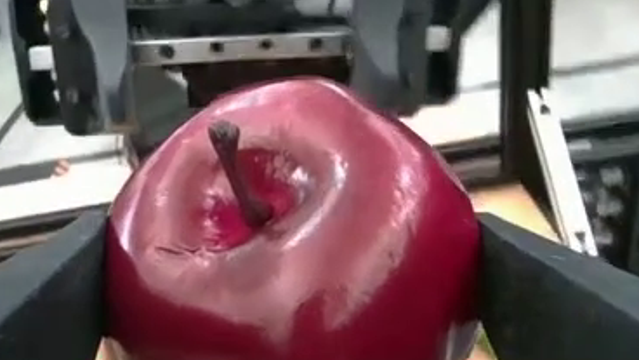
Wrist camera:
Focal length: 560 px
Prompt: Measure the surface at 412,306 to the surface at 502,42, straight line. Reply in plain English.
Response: From the surface at 412,306 to the surface at 502,42 it is 49.1 centimeters.

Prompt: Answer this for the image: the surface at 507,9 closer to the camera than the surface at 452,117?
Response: yep

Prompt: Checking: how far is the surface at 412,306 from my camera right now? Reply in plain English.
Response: In this image, the depth of the surface at 412,306 is roughly 8.9 centimeters.

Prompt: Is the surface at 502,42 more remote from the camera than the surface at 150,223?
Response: yep

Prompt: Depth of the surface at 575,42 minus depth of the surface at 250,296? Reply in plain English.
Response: The front-to-back separation from the surface at 250,296 back to the surface at 575,42 is 271.6 centimeters.

